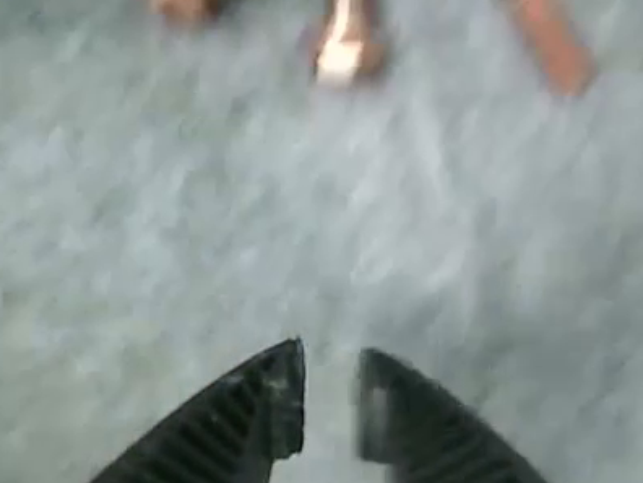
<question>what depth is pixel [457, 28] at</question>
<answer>17.5 centimetres.</answer>
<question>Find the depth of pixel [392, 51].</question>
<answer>17.4 centimetres.</answer>
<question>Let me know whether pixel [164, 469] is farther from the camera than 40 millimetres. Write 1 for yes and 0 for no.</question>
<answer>1</answer>
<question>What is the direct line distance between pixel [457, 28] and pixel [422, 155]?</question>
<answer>3.1 centimetres.</answer>
